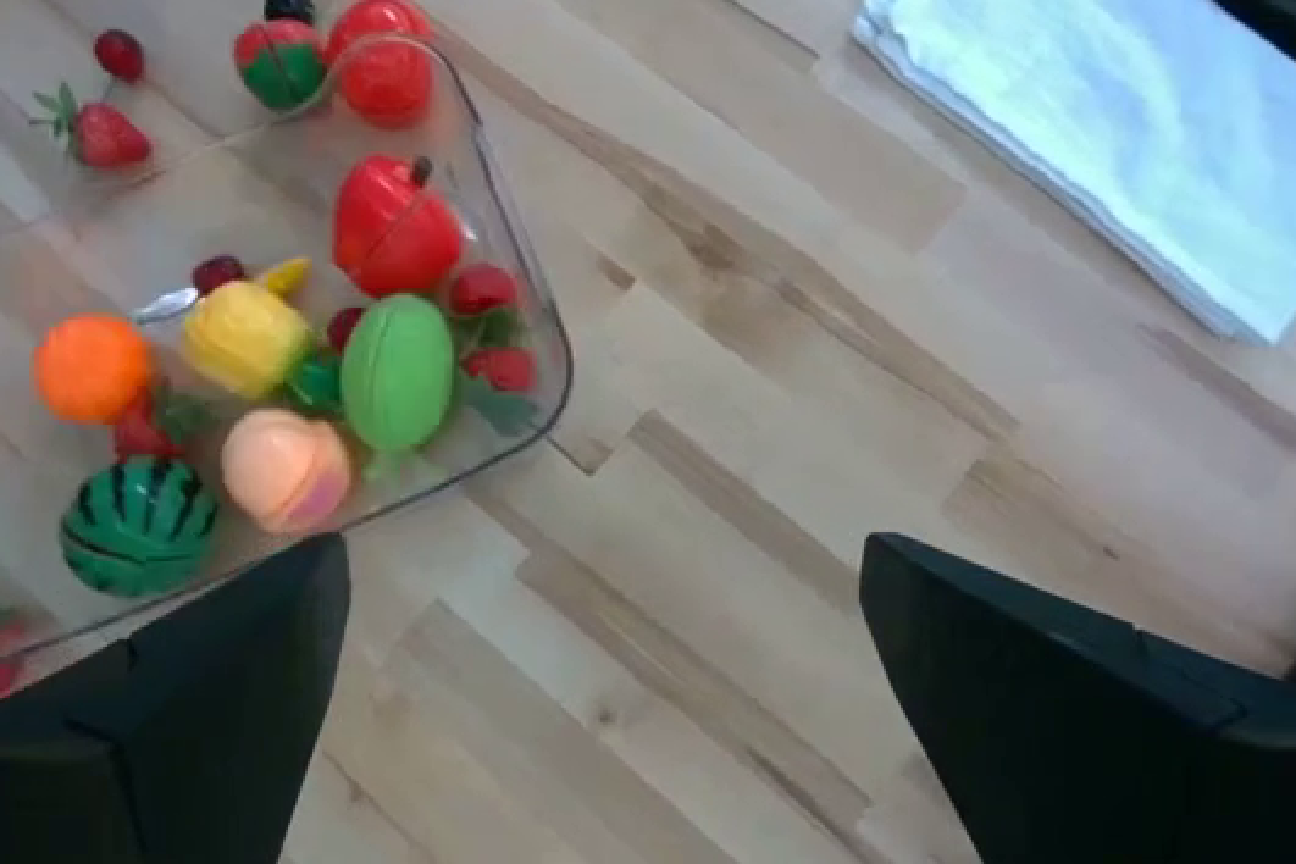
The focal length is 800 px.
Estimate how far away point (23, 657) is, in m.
0.380
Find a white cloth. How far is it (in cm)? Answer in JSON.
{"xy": [1138, 103], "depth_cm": 36.3}
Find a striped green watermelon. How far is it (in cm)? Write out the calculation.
Location: (142, 516)
Endpoints: (65, 513), (207, 537)
Apparent size = sqrt((207 - 65)^2 + (537 - 513)^2) = 144 px
Real size: about 6.1 cm
Distance = focal length * real size / apparent size = 800 * 6.1 / 144 = 33.9 cm
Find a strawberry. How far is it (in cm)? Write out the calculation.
Location: (108, 145)
Endpoints: (70, 153), (108, 106)
Apparent size = sqrt((108 - 70)^2 + (153 - 106)^2) = 60 px
Real size: about 3.0 cm
Distance = focal length * real size / apparent size = 800 * 3.0 / 60 = 40.0 cm
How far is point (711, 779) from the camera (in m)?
0.347
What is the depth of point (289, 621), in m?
0.082
